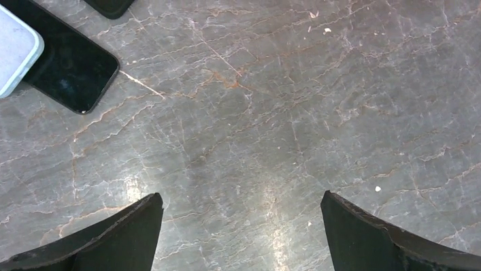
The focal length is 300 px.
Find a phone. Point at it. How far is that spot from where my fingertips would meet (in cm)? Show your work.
Where the fingertips would meet: at (242, 201), depth ≈ 14.9 cm
Phone: at (72, 73), depth ≈ 29.5 cm
Forward = object depth − fingertip depth = 29.5 − 14.9 = 14.6 cm
Right of the fingertips ≈ -17.4 cm
Down from the fingertips ≈ -11.1 cm
Straight-line distance = √(forward² + right² + down²) = √(14.6² + (-17.4)² + (-11.1)²) = 25.3 cm
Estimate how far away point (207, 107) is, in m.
0.33
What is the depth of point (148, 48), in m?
0.32
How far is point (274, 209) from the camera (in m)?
0.34
